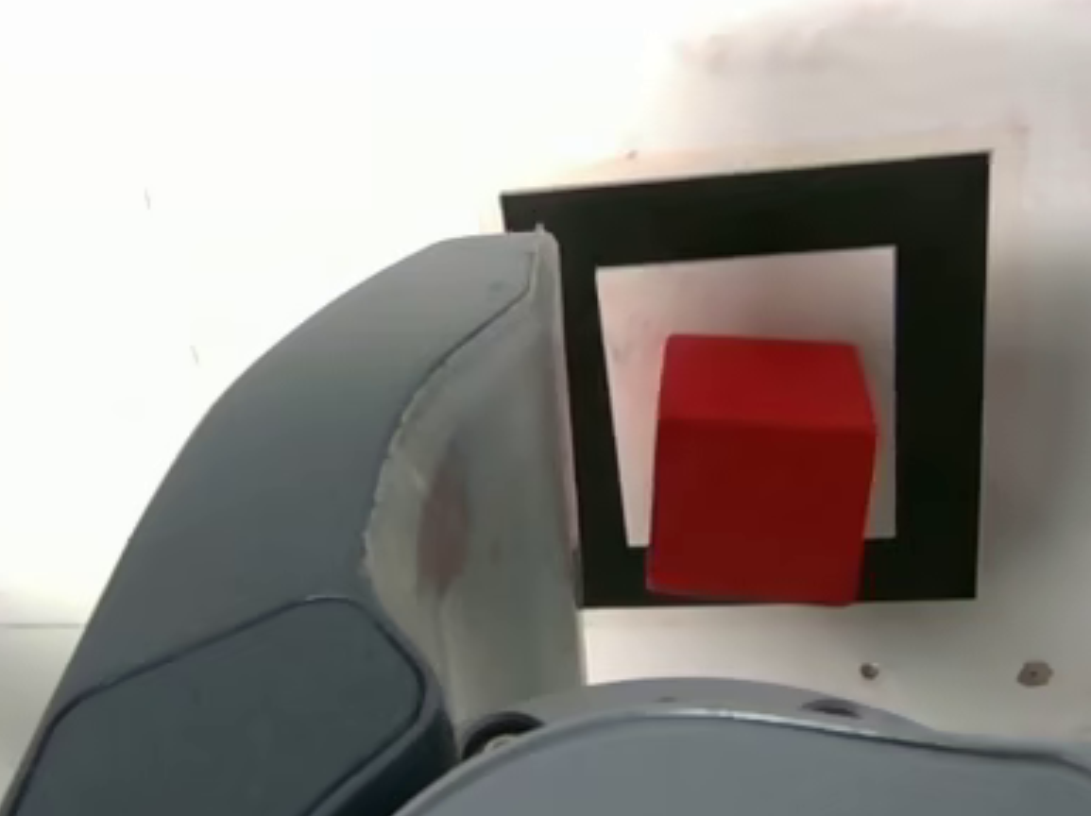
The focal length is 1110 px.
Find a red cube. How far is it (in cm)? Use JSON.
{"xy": [769, 437], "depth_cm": 20.3}
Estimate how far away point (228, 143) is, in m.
0.235
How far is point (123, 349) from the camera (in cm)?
26.0
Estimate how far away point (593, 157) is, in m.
0.225
